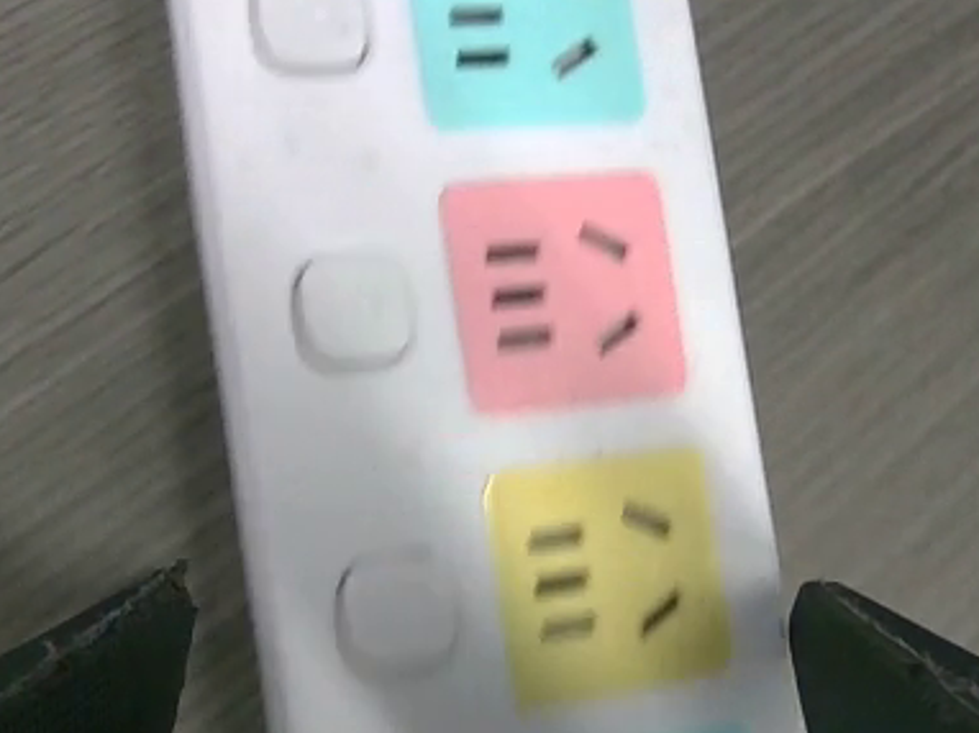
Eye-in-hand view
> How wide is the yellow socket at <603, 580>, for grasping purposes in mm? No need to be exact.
32
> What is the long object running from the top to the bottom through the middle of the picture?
It is a white power strip with colored outlets.
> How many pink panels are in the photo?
There is one pink panel.
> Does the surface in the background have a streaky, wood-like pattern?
Yes, the surface has a streaky, wood-like pattern.
